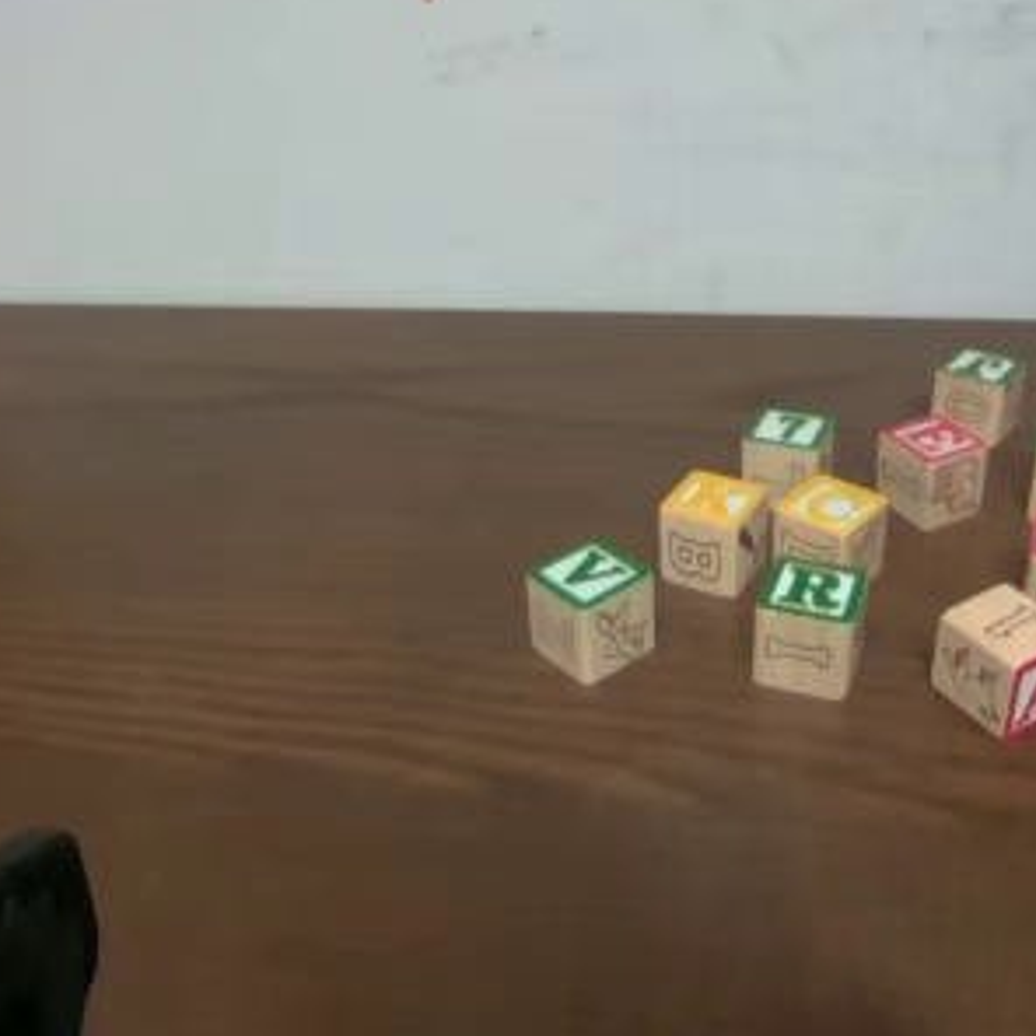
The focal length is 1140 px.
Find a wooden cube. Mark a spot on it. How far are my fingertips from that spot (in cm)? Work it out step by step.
Where the fingertips would meet: at (613, 898), depth ≈ 9.5 cm
Wooden cube: at (589, 593), depth ≈ 35.4 cm
Ahead = object depth - fingertip depth = 35.4 - 9.5 = 25.9 cm
Right of the fingertips ≈ -1.0 cm
Down from the fingertips ≈ -0.3 cm
Distance = √(ahead² + right² + down²) = √(25.9² + (-1.0)² + (-0.3)²) = 25.9 cm
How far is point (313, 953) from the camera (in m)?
0.280
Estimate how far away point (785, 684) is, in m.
0.355
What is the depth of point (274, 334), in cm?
61.4
